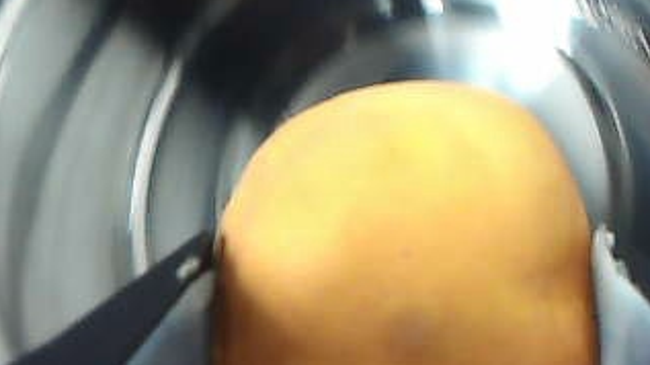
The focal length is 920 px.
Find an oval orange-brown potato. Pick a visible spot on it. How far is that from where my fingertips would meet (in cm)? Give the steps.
Where the fingertips would meet: at (405, 257), depth: about 13.4 cm
Oval orange-brown potato: at (404, 343), depth: about 10.7 cm
Ahead = object depth - fingertip depth = 10.7 - 13.4 = -2.7 cm
Right of the fingertips: about 0.0 cm
Down from the fingertips: about 0.5 cm
Total distance = sqrt(ahead^2 + right^2 + down^2) = sqrt((-2.7)^2 + 0.0^2 + 0.5^2) = 2.7 cm
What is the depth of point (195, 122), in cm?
32.4
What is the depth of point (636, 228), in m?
0.27
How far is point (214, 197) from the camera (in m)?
0.32
